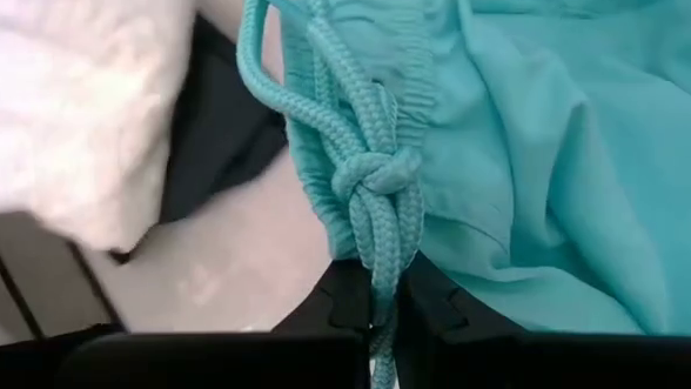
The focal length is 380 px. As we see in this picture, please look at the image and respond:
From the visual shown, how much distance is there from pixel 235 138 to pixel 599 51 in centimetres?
24.4

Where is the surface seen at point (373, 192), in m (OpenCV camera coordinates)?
(0.006, -0.001, 0.085)

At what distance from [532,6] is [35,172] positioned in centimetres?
37.4

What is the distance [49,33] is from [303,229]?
245mm

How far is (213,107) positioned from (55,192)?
14.1cm

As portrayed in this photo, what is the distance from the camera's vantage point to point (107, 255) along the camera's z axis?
0.40 meters

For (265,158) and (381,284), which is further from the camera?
(265,158)

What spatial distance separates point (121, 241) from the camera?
312mm

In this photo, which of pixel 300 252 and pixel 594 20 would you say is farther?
pixel 300 252

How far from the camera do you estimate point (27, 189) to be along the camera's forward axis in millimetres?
294

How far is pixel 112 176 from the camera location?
287 millimetres

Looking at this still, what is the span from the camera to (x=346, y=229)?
91 mm

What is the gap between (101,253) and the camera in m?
0.40

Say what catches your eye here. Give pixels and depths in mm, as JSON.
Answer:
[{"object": "knotted drawstring", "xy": [371, 178], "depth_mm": 84}]

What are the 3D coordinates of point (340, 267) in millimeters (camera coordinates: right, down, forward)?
(-1, 16, 84)

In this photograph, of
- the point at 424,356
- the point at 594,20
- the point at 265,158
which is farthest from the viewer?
the point at 265,158

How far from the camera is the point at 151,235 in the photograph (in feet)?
1.22

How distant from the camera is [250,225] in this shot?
328 millimetres
